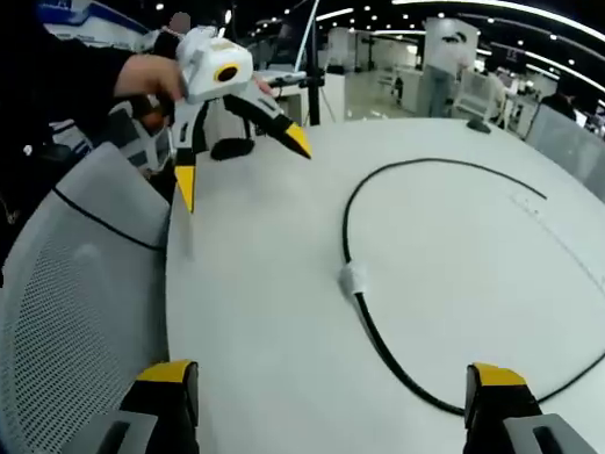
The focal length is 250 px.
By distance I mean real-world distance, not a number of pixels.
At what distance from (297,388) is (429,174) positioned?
400 mm

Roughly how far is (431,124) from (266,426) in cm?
81.0

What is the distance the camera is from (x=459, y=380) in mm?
145

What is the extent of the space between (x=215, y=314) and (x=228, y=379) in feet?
0.226

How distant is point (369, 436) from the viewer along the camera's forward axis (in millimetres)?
126

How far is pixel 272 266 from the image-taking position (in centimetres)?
26.3

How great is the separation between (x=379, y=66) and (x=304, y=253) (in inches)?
223.87

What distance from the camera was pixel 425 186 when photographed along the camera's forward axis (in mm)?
367

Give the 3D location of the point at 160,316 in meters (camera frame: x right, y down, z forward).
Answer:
(-0.168, 0.100, 0.240)

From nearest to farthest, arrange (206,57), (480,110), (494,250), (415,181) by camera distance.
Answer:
(206,57)
(494,250)
(415,181)
(480,110)

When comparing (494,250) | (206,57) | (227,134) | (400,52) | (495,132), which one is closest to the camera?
(206,57)

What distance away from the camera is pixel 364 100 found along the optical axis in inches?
142.63

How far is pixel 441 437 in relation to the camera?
0.368 feet

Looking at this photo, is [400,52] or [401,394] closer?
[401,394]

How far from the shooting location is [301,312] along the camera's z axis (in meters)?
0.217

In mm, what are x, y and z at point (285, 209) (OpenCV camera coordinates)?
(-24, -24, 339)

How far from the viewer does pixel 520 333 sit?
0.160 meters

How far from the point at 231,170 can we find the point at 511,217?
0.509 meters

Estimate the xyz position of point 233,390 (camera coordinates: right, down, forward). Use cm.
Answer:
(-5.9, 13.1, 16.3)

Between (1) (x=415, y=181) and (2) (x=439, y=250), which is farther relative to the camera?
(1) (x=415, y=181)

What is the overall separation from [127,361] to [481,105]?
10.240 feet

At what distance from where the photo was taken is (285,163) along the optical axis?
453 mm

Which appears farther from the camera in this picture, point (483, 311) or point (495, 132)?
point (495, 132)
